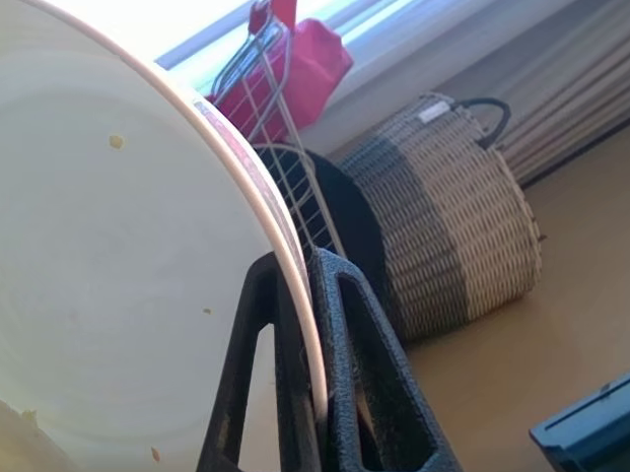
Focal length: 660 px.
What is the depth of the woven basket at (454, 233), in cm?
117.2
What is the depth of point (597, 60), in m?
1.411
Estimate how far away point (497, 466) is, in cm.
94.2
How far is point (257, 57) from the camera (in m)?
0.992
